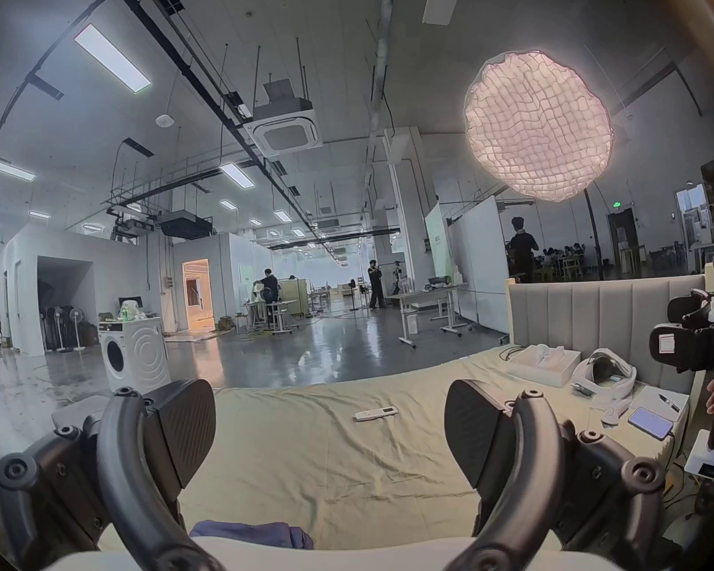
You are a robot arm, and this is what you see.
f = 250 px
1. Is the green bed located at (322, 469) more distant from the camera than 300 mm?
yes
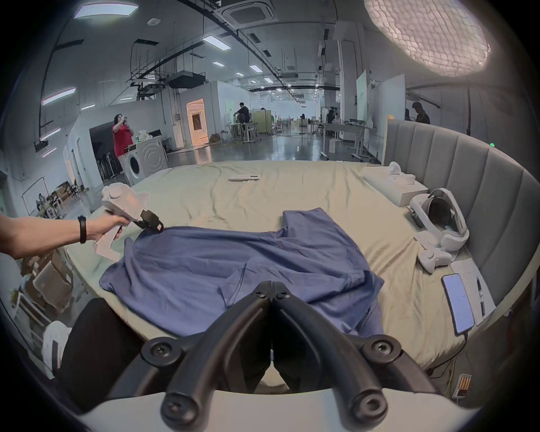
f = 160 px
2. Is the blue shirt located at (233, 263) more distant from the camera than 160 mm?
yes
